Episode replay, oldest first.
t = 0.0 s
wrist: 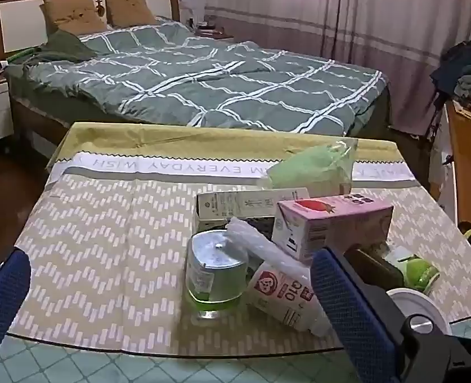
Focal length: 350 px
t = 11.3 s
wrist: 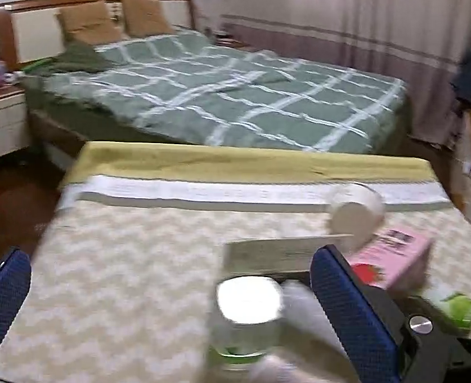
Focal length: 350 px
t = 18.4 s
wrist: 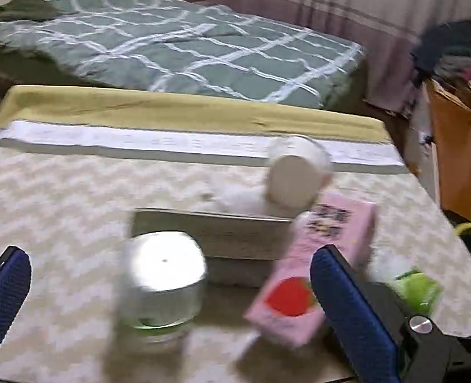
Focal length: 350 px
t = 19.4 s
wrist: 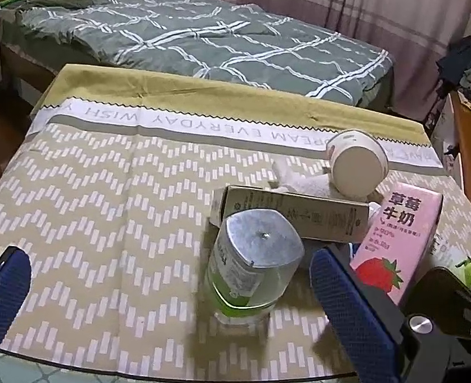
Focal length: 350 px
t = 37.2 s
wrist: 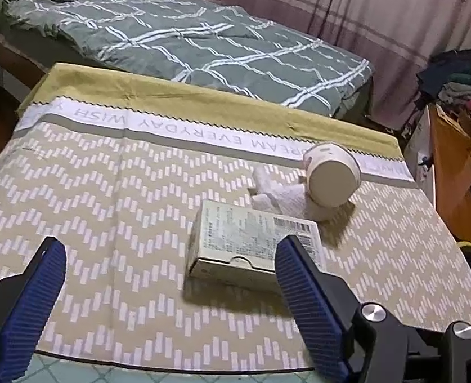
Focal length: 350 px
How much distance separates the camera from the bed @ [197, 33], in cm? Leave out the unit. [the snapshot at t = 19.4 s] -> 138
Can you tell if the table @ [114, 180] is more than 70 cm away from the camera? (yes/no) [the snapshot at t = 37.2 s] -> No
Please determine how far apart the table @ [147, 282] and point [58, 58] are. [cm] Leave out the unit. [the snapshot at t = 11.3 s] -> 202
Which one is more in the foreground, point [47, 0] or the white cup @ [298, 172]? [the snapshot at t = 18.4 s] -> white cup @ [298, 172]
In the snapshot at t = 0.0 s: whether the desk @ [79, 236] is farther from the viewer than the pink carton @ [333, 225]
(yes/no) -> Yes
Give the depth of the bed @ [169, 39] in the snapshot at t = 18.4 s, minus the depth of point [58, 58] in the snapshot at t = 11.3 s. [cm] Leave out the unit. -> -46
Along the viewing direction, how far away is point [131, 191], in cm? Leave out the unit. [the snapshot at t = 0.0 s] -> 46
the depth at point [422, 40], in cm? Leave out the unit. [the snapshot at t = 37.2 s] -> 255
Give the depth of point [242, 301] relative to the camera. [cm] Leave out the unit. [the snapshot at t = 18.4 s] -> 28
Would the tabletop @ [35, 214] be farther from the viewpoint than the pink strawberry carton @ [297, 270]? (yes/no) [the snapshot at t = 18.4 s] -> Yes
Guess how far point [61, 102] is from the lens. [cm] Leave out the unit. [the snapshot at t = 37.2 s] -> 41
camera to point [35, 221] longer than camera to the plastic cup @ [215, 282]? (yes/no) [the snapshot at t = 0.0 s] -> Yes
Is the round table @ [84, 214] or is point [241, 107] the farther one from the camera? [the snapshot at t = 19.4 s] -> point [241, 107]
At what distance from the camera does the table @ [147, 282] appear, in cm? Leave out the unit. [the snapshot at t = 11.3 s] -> 34
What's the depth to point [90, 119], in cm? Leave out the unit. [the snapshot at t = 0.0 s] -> 136
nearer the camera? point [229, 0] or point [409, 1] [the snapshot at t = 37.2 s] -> point [409, 1]
